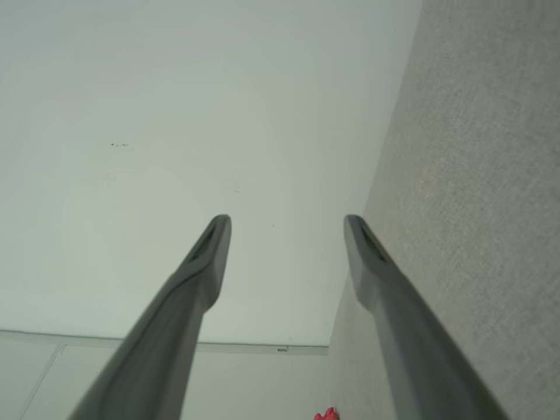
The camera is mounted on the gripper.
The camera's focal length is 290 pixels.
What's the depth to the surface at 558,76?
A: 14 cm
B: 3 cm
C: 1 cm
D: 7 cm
A
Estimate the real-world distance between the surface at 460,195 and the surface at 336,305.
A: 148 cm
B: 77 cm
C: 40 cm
B
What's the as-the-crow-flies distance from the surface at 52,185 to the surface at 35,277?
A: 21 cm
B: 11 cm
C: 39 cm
C
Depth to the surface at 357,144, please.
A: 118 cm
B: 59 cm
B
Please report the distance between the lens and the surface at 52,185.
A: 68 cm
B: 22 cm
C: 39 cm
A
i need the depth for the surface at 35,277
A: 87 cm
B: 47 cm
A
